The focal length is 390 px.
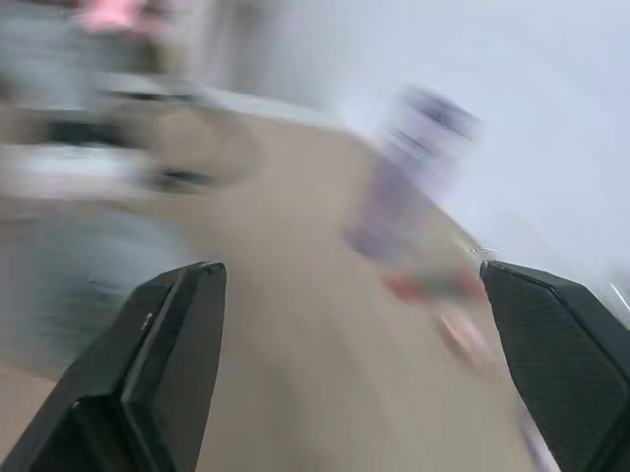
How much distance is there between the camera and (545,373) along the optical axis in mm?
76

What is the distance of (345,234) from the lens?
0.49 meters

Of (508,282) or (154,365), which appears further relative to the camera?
(508,282)

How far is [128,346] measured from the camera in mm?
60

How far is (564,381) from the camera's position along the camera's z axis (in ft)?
0.23

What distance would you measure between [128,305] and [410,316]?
371mm

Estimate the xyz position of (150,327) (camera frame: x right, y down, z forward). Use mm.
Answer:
(-28, 15, 64)

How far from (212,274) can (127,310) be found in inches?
0.90

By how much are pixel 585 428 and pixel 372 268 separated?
389 millimetres

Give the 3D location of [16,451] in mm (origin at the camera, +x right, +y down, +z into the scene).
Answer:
(-41, 29, 52)

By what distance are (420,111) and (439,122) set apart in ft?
0.08

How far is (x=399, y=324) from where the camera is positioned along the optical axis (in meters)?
0.39

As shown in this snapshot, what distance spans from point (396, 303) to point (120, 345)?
14.90 inches

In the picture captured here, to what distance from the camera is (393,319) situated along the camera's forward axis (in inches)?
15.51

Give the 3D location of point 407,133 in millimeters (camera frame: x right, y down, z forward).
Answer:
(95, -113, 410)

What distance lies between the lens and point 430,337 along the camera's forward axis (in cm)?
39.2

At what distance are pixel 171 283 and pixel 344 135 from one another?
0.80 metres

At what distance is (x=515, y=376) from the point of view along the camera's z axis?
0.289 ft

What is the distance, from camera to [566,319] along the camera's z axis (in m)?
0.07
